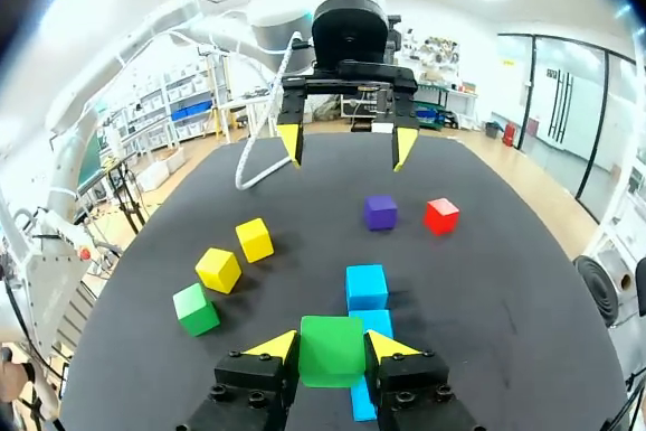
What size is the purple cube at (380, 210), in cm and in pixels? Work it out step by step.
Actual size ≈ 3.8 cm
Opposite edges: (380, 196), (380, 228)
Apparent size = 228 - 196 = 32 px
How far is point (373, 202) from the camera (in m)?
0.266
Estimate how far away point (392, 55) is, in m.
1.721
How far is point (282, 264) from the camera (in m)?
0.238
